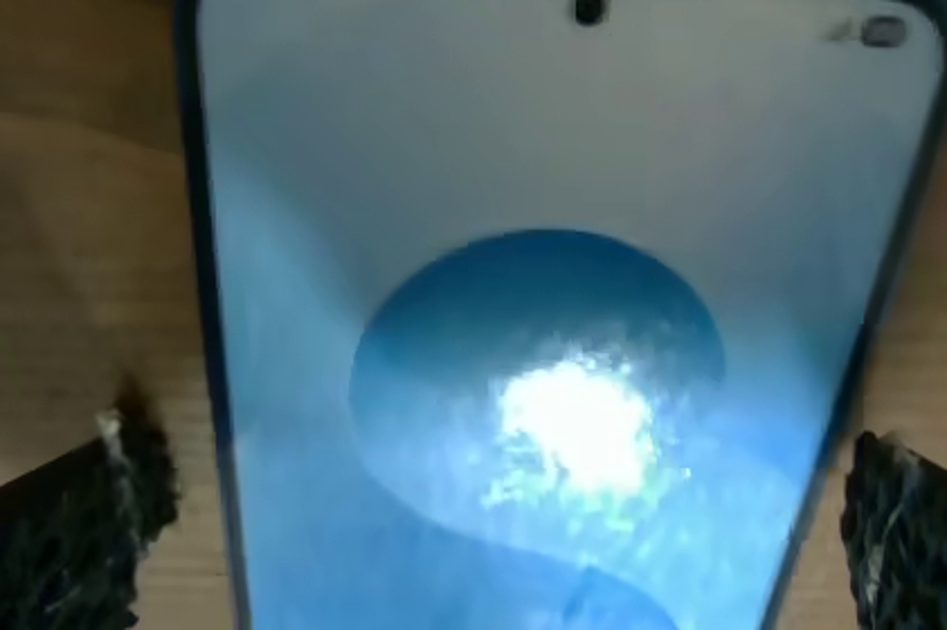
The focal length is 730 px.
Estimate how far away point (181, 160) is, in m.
0.079
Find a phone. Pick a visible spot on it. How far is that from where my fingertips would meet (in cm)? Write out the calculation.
Where the fingertips would meet: pixel (502, 484), depth: about 9.5 cm
Phone: pixel (561, 156), depth: about 7.4 cm
Forward = object depth - fingertip depth = 7.4 - 9.5 = -2.1 cm
Right of the fingertips: about 0.6 cm
Down from the fingertips: about -4.1 cm
Straight-line distance = sqrt(forward^2 + right^2 + down^2) = sqrt((-2.1)^2 + 0.6^2 + (-4.1)^2) = 4.6 cm
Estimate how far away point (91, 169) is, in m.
0.079
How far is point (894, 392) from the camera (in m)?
0.098
